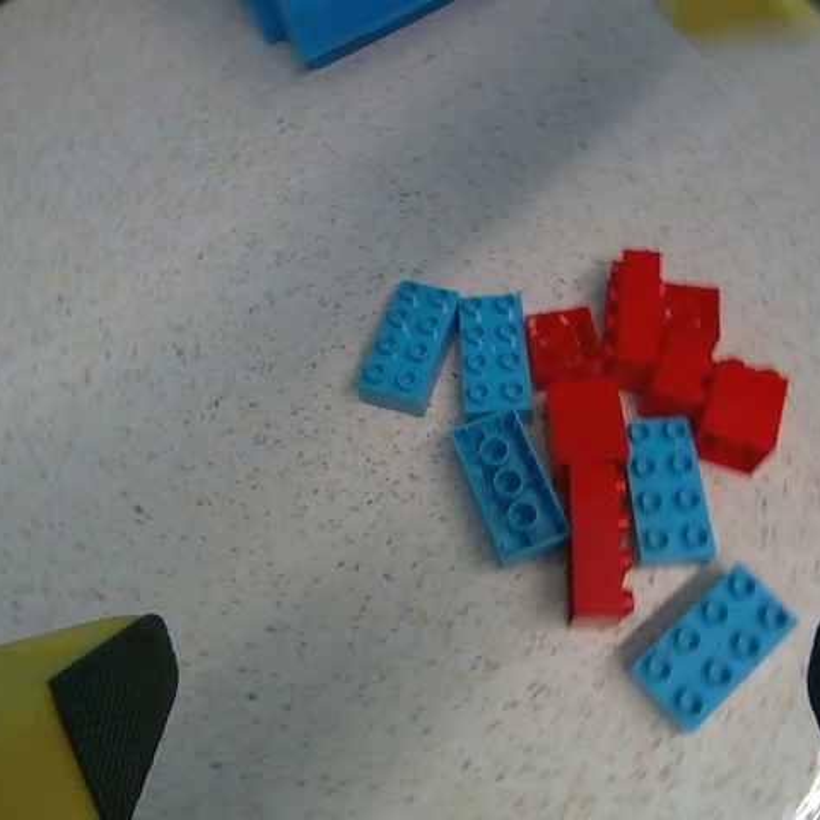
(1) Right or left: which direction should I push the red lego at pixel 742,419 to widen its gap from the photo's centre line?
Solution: right
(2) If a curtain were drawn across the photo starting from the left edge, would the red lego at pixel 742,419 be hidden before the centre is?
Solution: no
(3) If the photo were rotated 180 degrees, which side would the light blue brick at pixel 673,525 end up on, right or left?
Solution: left
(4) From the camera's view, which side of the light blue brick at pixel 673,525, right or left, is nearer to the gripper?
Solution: left
